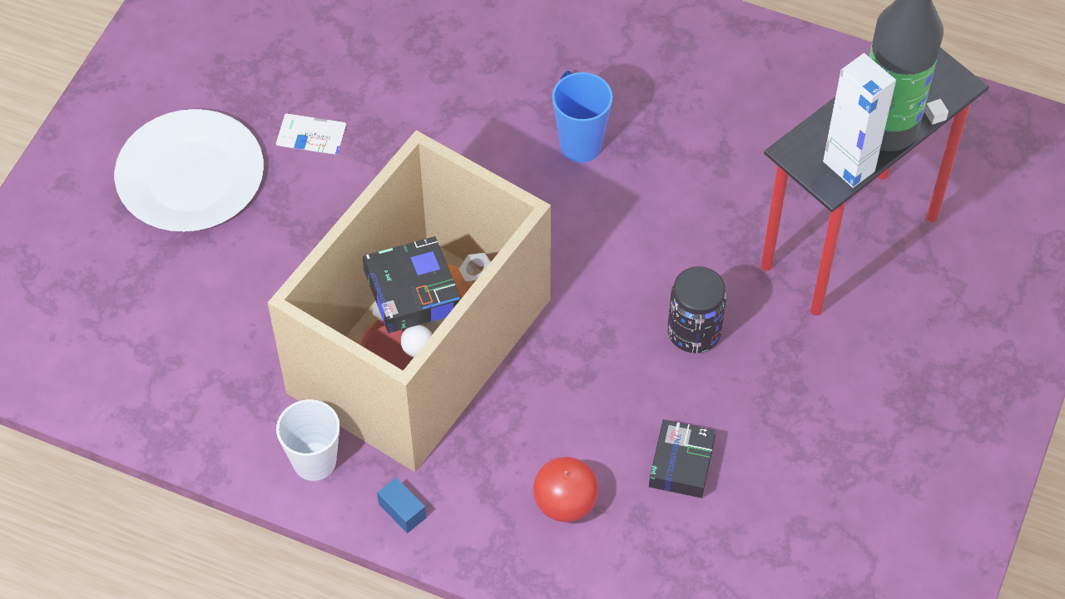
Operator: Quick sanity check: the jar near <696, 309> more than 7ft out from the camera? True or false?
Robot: True
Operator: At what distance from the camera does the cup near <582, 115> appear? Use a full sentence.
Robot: The distance between the camera and the cup near <582, 115> comes out to 10ft.
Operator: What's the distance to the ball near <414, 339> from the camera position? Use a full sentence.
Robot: The distance from the camera to the ball near <414, 339> is 9ft.
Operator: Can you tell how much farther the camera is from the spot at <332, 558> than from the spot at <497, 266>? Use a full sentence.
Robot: The depth of the spot at <332, 558> minus the depth of the spot at <497, 266> comes out to 2ft.
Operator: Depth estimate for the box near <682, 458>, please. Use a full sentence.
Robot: In camera coordinates, the box near <682, 458> has a depth of 9ft.
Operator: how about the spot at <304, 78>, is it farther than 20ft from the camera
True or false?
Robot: False
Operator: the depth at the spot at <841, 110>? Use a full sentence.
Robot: The depth at the spot at <841, 110> is 8ft.
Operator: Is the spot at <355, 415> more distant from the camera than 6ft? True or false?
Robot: True
